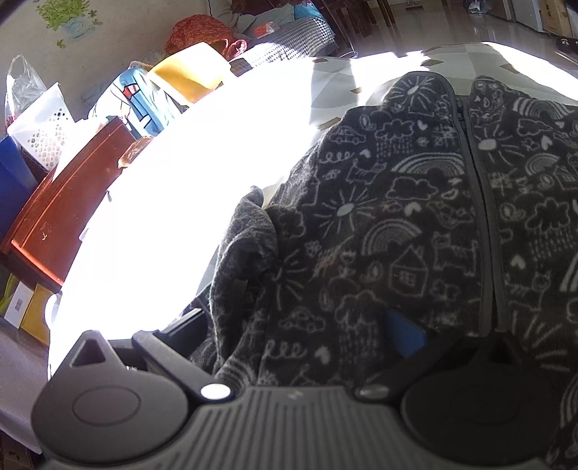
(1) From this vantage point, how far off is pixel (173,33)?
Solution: Close to 102.5 cm.
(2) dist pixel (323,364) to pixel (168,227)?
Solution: Looks like 29.9 cm.
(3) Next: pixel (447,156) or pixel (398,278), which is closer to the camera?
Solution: Pixel (398,278), it seems.
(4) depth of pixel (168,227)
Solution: It's roughly 34.6 cm from the lens.
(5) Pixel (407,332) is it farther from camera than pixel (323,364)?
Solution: No.
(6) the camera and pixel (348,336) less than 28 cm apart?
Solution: Yes.
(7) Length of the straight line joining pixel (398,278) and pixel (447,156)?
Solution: 11.5 cm
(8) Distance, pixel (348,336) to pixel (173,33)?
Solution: Somewhere around 170.0 cm.
